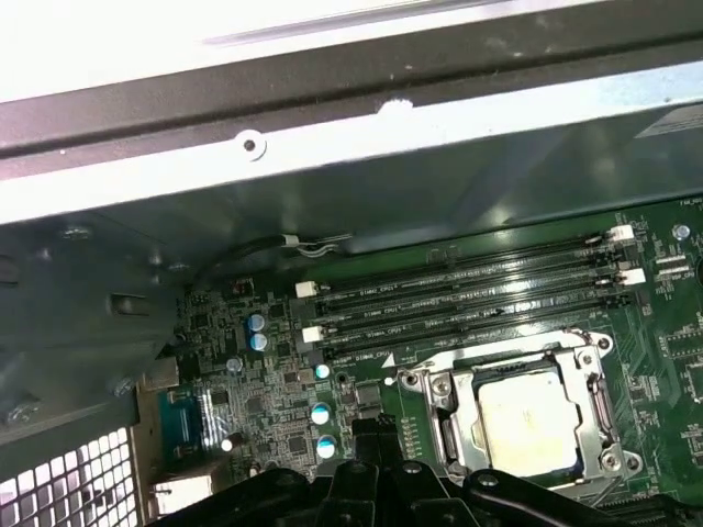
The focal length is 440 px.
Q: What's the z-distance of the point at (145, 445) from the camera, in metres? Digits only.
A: 0.177
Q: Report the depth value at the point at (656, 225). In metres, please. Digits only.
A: 0.216
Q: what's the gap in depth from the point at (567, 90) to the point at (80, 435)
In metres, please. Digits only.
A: 0.073
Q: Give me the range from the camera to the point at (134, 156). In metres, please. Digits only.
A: 0.066
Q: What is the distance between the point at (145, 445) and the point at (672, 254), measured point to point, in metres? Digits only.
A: 0.259
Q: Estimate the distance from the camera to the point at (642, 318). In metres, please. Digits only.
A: 0.210
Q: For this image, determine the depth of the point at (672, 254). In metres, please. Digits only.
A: 0.214
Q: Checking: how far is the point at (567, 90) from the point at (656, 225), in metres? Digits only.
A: 0.192
